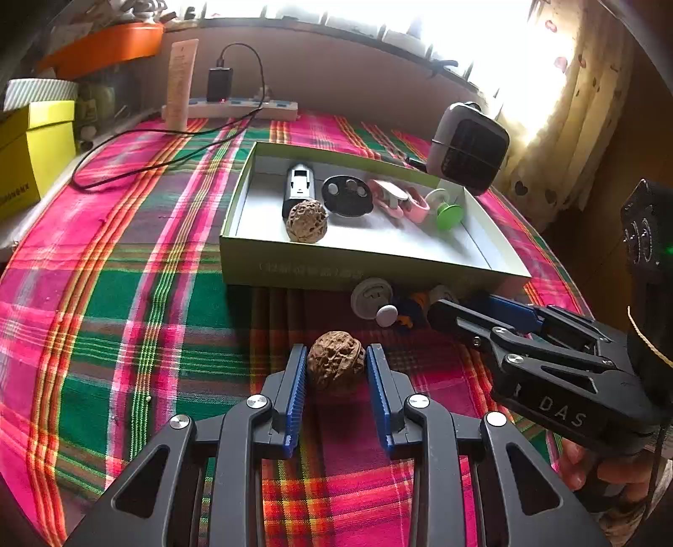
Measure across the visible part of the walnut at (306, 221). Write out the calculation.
Physical span ≈ 2.7 cm
Edges: (286, 221), (327, 221)
Apparent span = 327 − 286 = 41 px
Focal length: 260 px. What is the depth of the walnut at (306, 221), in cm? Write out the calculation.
Depth = focal length × physical span / apparent span = 260 × 2.7 / 41 = 17.1 cm
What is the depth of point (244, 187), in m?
0.18
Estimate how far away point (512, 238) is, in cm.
31.1
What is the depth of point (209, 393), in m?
0.10
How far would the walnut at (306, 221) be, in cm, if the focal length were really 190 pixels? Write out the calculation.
Depth = focal length × physical span / apparent span = 190 × 2.7 / 41 = 12.5 cm
